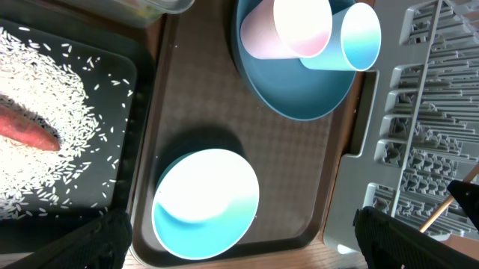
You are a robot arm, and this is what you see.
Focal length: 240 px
How far forward along the tool axis does the white bowl seen at (206, 203) sit relative to the gripper's fingertips, in m? Answer in JSON.
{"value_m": 0.159}
Q: how far are the fingertips from the pinkish cup seen at (288, 30), in m? Answer in JSON.
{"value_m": 0.234}
How close are the fingertips to the brown serving tray seen at (300, 172), distance-wise, in m? Answer in JSON.
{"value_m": 0.300}
How far must you still advance to be level with the black bin seen at (128, 112), in m? Answer in JSON.
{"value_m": 0.160}
What's the distance from the claw tips to the orange carrot seen at (27, 131), in m? Answer in JSON.
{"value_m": 0.199}
In a straight line, how far is the blue plate seen at (300, 89) from the fingertips, in m? Answer in JSON.
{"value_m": 0.285}
Sideways adjustment for the black bin seen at (128, 112), in m? Answer in JSON. Count right as positive.
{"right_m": -0.114}
